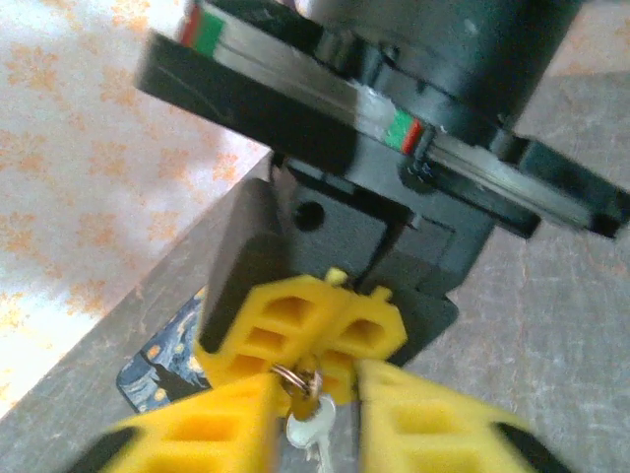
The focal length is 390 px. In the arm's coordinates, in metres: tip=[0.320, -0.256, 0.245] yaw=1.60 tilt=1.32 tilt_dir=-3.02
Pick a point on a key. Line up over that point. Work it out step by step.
Key: pixel (315, 430)
Going straight down, the gripper lands at: (315, 380)
Gap right in the image ≈ -0.008 m
Gap up in the image ≈ -0.002 m
Image right, in the arm's axes = (cos(yaw), sin(yaw)) = (cos(1.60), sin(1.60)) = (-0.029, 1.000)
Image up, in the arm's axes = (-sin(yaw), cos(yaw)) = (-1.000, -0.029)
Move = gap right · image right + gap up · image up = -0.008 · (-0.029, 1.000) + (-0.002) · (-1.000, -0.029) = (0.002, -0.008) m
Goal = tip + move = (0.320, -0.256) + (0.002, -0.008) = (0.322, -0.264) m
Length of the move = √(0.002² + (-0.008)²) = 0.008 m
Lined up already (within 0.02 m)? 0.008 < 0.02, so yes
